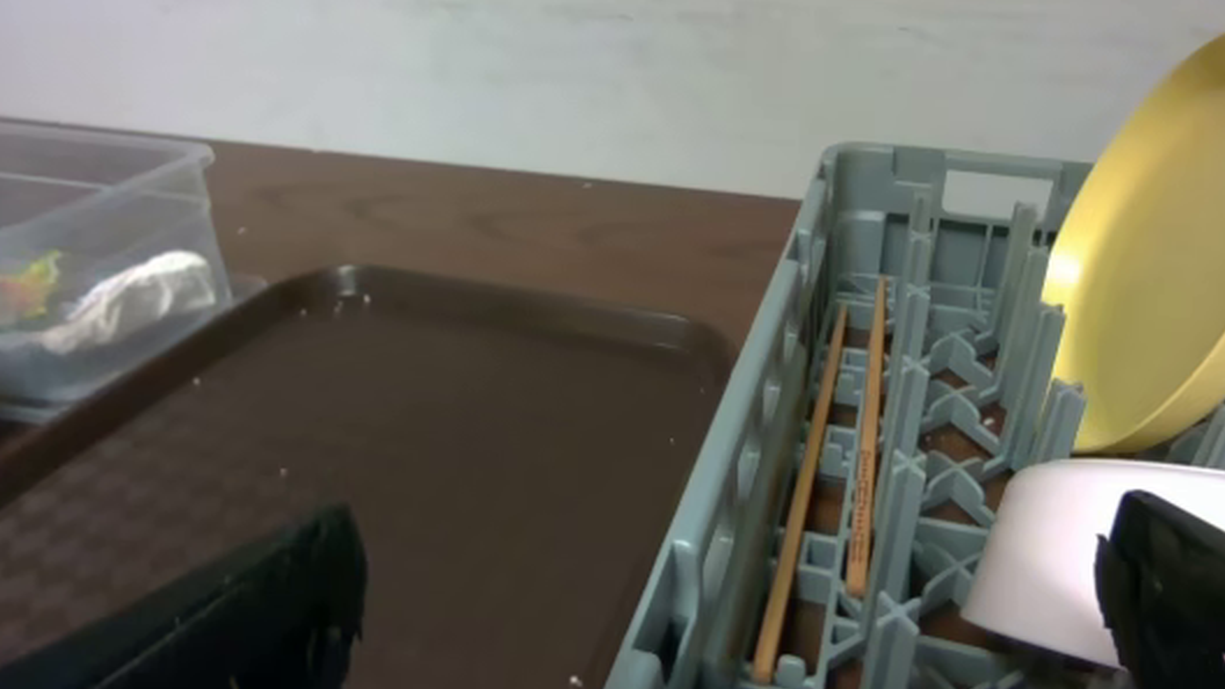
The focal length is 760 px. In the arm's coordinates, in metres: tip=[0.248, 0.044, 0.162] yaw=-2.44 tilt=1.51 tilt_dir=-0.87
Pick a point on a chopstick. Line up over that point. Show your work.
Chopstick: at (764, 662)
Where the gripper would land: below the picture
Offset right in the picture ≈ 0.013 m
Offset up in the picture ≈ 0.094 m
Picture right, in the arm's axes = (cos(yaw), sin(yaw)) = (cos(-2.44), sin(-2.44)) = (-0.764, -0.645)
Picture up, in the arm's axes = (-sin(yaw), cos(yaw)) = (0.645, -0.764)
Move = offset right * picture right + offset up * picture up = 0.013 * (-0.764, -0.645) + 0.094 * (0.645, -0.764) = (0.051, -0.080) m
New position = tip + move = (0.248, 0.044) + (0.051, -0.080) = (0.299, -0.036) m
Length of the move = sqrt(0.051^2 + (-0.080)^2) = 0.095 m
Lined up already (within 0.02 m)? 0.095 >= 0.02, so no
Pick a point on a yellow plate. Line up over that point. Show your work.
Yellow plate: at (1198, 230)
Where the gripper would land: below the picture
Offset right in the picture ≈ 0.196 m
Offset up in the picture ≈ 0.218 m
Picture right, in the arm's axes = (cos(yaw), sin(yaw)) = (cos(-2.44), sin(-2.44)) = (-0.764, -0.645)
Picture up, in the arm's axes = (-sin(yaw), cos(yaw)) = (0.645, -0.764)
Move = offset right * picture right + offset up * picture up = 0.196 * (-0.764, -0.645) + 0.218 * (0.645, -0.764) = (-0.009, -0.293) m
New position = tip + move = (0.248, 0.044) + (-0.009, -0.293) = (0.239, -0.249) m
Length of the move = sqrt((-0.009)^2 + (-0.293)^2) = 0.293 m
Lined up already (within 0.02 m)? 0.293 >= 0.02, so no
